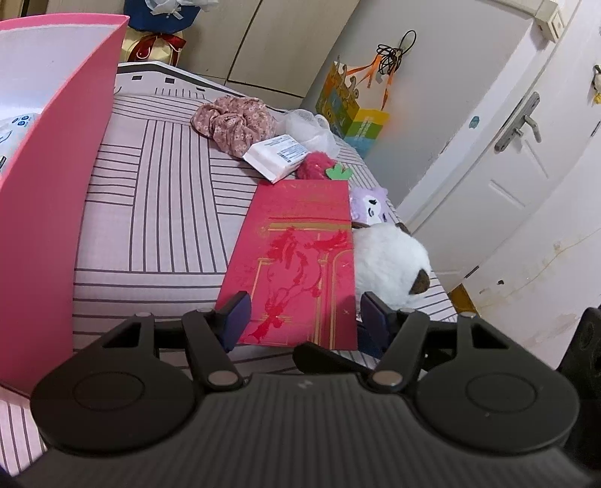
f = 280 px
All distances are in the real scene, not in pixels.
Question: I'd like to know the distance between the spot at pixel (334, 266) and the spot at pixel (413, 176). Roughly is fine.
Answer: 580 millimeters

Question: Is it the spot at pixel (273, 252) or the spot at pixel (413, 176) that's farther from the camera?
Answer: The spot at pixel (413, 176)

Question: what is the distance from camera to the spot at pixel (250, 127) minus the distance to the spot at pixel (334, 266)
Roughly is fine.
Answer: 99 millimeters

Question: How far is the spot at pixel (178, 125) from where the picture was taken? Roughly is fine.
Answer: 282 millimeters

